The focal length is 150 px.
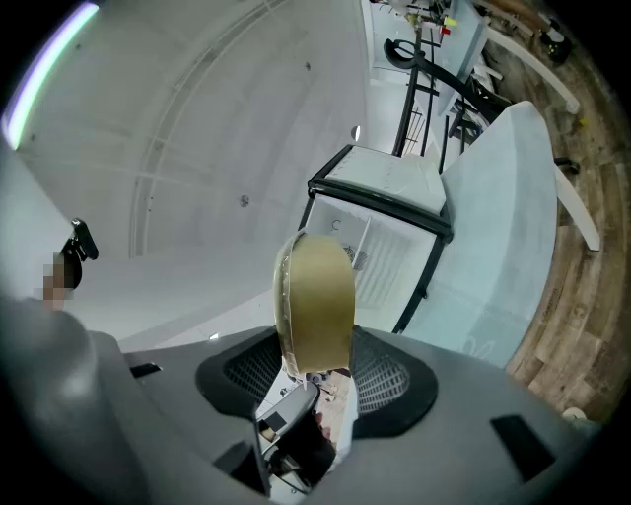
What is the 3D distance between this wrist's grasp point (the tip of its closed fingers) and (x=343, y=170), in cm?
49.3

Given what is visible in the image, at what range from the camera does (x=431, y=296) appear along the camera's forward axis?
362 millimetres

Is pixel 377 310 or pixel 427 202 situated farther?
pixel 377 310

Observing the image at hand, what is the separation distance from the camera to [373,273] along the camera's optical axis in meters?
0.63

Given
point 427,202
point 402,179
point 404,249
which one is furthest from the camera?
point 404,249

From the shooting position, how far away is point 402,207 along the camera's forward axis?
0.37m

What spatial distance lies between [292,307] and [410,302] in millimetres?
452

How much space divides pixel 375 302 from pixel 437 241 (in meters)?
0.38

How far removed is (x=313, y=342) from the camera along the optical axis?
0.10 meters

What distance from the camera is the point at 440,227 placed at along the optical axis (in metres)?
0.35

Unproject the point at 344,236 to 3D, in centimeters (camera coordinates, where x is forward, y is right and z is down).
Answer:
(65.9, 12.5, -7.5)

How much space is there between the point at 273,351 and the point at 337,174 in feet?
1.59

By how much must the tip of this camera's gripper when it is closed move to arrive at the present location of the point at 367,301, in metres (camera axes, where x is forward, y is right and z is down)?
(0.536, 0.237, 0.168)

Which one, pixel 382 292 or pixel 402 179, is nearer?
pixel 402 179

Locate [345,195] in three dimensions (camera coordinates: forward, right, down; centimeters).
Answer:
(42.4, 8.6, -17.1)

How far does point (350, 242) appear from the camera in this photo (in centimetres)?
65.4

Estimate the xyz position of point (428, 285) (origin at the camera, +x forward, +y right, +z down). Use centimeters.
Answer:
(39.2, 34.4, 10.1)

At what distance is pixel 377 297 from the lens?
0.63 m

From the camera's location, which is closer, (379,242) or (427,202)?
(427,202)

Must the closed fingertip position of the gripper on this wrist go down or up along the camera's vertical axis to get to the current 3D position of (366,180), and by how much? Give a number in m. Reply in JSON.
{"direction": "up", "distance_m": 0.272}

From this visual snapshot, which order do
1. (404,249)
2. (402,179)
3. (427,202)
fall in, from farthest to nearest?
(404,249), (402,179), (427,202)

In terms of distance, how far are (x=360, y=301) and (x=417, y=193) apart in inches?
19.07

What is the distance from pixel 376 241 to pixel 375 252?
4.7 cm

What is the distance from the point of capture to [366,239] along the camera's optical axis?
2.069 ft

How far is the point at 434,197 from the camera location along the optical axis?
0.35 meters

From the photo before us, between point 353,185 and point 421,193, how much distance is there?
0.20m
